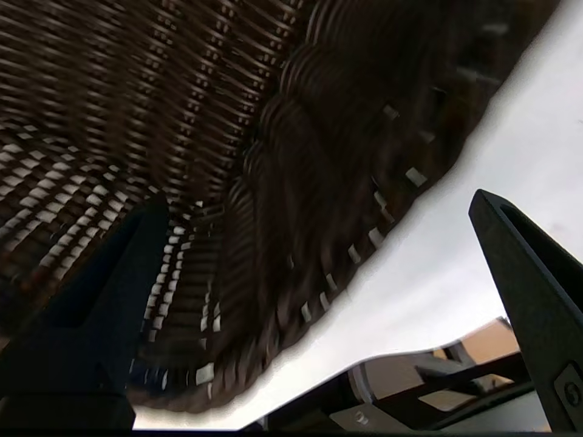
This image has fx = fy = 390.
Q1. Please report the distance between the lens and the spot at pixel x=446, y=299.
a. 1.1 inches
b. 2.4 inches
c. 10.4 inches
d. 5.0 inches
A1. c. 10.4 inches

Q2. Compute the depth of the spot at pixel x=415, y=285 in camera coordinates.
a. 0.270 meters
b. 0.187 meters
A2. a. 0.270 meters

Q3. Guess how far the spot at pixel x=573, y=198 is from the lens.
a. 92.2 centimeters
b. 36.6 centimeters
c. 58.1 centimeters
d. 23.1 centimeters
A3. d. 23.1 centimeters

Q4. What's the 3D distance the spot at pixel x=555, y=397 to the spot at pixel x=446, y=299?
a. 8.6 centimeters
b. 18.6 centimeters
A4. b. 18.6 centimeters

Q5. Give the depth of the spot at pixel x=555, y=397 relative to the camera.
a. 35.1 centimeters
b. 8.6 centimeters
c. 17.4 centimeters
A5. b. 8.6 centimeters

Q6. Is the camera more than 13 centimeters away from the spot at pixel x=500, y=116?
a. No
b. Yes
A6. b. Yes

